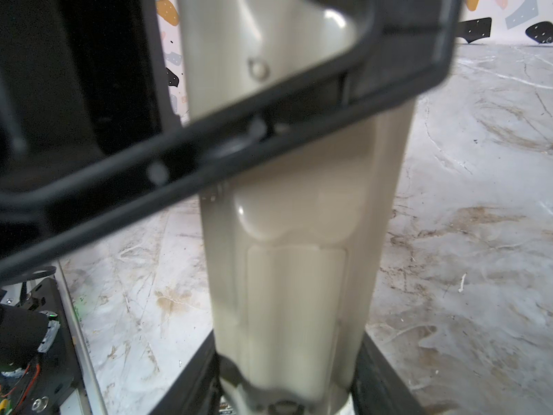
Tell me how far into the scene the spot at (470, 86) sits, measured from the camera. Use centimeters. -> 33.7cm
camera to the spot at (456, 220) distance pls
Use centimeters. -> 24.0cm
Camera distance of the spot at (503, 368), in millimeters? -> 171mm
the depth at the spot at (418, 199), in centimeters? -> 26.6cm
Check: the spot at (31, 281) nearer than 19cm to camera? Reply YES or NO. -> NO
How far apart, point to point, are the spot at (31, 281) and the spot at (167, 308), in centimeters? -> 29.0cm
